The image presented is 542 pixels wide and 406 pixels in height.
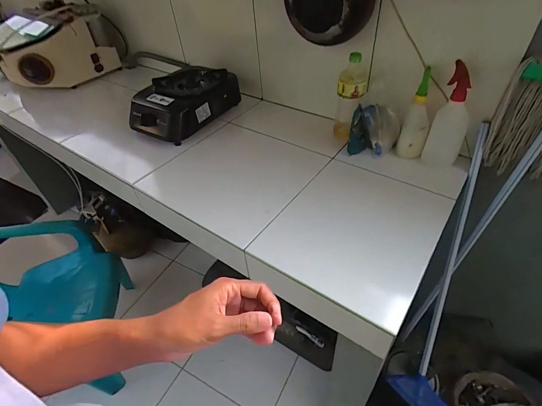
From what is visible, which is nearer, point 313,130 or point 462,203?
point 462,203

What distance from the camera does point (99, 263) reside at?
53.47 inches

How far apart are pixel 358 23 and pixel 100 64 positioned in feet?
3.836

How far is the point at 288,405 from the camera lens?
1187 mm

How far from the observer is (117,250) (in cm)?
169.3

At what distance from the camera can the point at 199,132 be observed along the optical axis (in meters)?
1.043

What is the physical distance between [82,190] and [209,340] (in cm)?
188.5

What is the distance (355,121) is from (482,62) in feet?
1.005

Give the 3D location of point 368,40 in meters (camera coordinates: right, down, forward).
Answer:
(0.256, -0.426, 0.829)

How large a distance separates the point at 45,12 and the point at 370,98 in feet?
4.887

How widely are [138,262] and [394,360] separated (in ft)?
4.398

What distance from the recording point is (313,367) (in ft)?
4.086

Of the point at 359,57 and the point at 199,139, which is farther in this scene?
the point at 199,139

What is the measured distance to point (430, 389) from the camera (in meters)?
0.970

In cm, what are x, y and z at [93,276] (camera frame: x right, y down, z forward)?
(-76.3, 31.7, 135.4)

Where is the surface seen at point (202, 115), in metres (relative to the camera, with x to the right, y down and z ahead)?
(-0.218, -0.282, 1.012)

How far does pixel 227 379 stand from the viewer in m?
1.273

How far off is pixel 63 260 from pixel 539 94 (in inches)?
65.13

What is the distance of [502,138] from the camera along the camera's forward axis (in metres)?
0.756

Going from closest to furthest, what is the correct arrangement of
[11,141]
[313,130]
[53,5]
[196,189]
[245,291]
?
[245,291] < [313,130] < [196,189] < [53,5] < [11,141]

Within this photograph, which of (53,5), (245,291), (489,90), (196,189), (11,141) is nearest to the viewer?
(245,291)

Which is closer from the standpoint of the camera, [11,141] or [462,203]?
[462,203]

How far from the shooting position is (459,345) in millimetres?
1270
